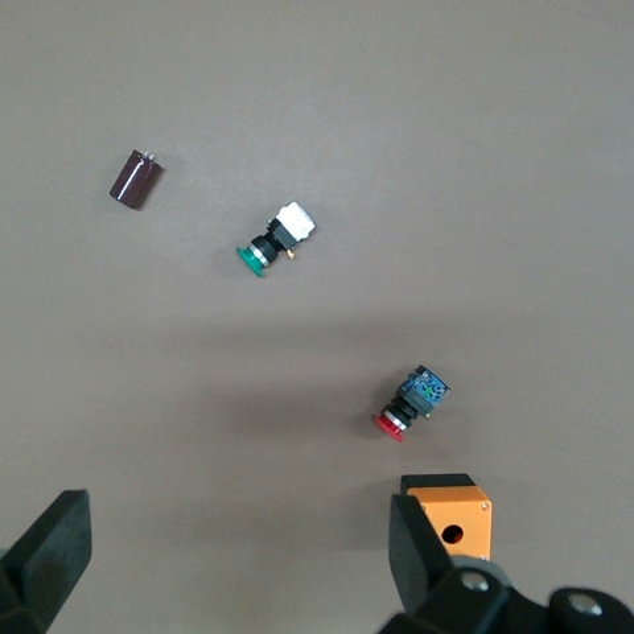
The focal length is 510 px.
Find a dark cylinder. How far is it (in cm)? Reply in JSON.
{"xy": [136, 177], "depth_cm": 49.7}
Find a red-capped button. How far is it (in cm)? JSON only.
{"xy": [412, 402], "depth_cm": 52.4}
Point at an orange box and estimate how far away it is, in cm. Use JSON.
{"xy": [453, 518], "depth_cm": 50.8}
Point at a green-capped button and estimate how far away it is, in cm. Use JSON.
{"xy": [275, 241], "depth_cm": 50.5}
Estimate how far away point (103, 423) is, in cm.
56.0
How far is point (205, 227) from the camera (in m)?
0.527
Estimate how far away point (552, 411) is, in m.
0.555
